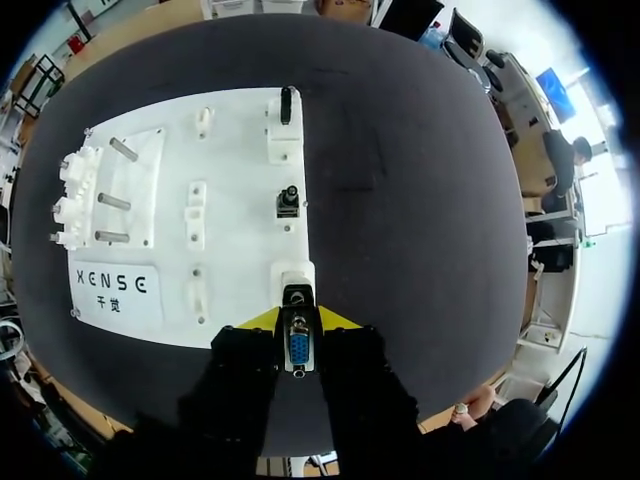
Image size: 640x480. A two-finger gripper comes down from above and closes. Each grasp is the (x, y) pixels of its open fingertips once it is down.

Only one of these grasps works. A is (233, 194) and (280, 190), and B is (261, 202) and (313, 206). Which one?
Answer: B

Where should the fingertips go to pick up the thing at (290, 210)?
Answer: [[263, 208], [310, 207]]

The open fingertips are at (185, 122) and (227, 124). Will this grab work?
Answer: Yes

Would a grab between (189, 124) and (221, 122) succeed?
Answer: Yes

